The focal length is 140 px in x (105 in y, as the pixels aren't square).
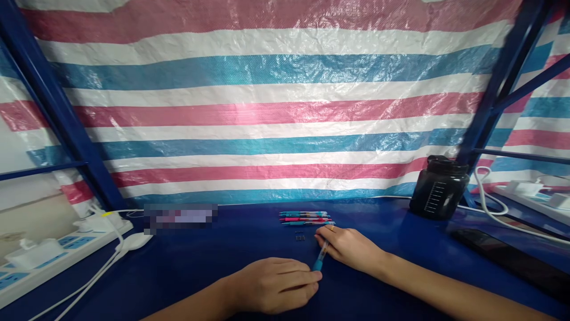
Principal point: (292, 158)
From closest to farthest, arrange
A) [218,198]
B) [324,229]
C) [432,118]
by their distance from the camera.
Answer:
[324,229] → [432,118] → [218,198]

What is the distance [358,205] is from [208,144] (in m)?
0.629

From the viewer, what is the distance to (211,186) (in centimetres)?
55.0

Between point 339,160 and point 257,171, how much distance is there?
302 millimetres

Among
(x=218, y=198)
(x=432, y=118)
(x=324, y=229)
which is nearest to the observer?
(x=324, y=229)

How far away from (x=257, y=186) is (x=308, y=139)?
312 millimetres

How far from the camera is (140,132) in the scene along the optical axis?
45.3cm

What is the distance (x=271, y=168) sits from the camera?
0.526 metres

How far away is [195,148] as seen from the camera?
0.502 metres

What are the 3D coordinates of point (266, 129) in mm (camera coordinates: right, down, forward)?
(-80, -120, 438)

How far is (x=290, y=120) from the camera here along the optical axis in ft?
1.398

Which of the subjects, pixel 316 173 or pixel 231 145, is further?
pixel 316 173

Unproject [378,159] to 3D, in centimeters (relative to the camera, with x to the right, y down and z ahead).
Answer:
(28.7, 0.1, 47.7)

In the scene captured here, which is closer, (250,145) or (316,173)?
(250,145)

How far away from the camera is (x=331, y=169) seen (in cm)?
51.9

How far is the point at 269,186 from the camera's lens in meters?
0.559

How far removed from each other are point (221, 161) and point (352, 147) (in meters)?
0.467

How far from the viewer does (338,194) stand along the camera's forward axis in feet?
1.743

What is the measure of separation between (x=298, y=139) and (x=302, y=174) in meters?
0.176

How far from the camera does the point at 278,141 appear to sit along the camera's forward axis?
462 millimetres

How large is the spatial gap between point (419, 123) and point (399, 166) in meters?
0.188

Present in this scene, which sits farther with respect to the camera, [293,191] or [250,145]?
[293,191]

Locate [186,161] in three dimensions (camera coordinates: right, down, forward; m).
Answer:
(-0.378, 0.011, 0.507)
